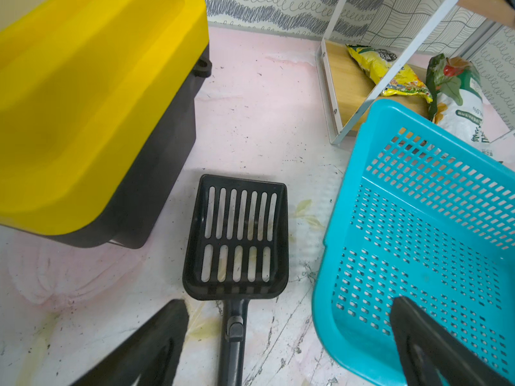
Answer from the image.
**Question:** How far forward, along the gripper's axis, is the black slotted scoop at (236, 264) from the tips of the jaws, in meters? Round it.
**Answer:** 0.11 meters

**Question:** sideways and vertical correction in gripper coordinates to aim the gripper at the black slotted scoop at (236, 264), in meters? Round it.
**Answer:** Left 0.06 meters and down 0.09 meters

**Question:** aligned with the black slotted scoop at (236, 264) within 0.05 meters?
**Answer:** No

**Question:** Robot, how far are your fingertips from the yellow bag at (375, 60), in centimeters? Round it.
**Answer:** 39 centimeters

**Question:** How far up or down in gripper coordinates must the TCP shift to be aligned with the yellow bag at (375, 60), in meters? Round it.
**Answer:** Up 0.10 meters

